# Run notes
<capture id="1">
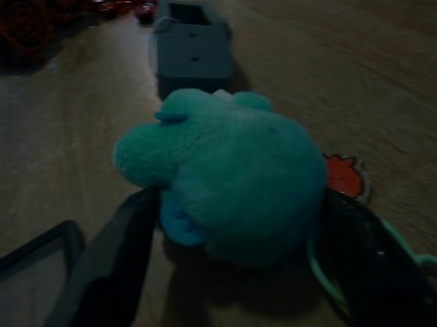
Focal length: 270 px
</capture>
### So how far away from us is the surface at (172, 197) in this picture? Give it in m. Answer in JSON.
{"value_m": 0.099}

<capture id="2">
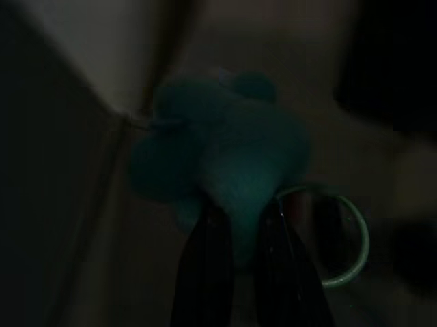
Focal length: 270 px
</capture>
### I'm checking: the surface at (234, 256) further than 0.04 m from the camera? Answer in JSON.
{"value": true}

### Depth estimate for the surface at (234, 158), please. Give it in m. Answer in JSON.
{"value_m": 0.090}

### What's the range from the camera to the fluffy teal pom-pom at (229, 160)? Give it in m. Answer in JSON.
{"value_m": 0.091}

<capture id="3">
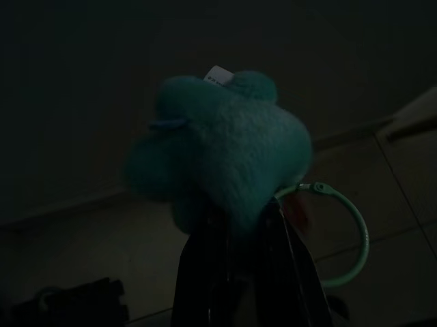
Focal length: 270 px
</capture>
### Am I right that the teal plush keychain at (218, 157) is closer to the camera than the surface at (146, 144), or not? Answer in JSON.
{"value": true}

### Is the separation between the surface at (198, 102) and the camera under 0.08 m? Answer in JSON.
{"value": false}

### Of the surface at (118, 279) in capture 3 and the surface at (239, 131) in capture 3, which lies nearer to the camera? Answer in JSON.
{"value": "surface at (239, 131) in capture 3"}

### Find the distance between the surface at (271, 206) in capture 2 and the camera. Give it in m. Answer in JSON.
{"value_m": 0.085}

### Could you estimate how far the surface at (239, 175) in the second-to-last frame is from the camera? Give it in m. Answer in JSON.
{"value_m": 0.087}

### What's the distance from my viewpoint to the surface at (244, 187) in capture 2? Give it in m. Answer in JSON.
{"value_m": 0.085}

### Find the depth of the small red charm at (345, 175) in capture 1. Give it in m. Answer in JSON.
{"value_m": 0.137}

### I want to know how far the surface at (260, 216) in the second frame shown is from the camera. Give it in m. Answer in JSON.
{"value_m": 0.084}

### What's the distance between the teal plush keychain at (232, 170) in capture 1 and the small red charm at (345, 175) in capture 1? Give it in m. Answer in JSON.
{"value_m": 0.075}

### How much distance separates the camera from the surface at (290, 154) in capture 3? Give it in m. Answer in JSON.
{"value_m": 0.093}

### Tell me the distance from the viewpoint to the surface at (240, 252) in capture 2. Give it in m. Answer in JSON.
{"value_m": 0.083}

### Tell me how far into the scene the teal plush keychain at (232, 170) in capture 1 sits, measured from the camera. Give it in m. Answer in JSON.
{"value_m": 0.090}

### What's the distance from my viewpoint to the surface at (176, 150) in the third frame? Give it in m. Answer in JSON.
{"value_m": 0.098}

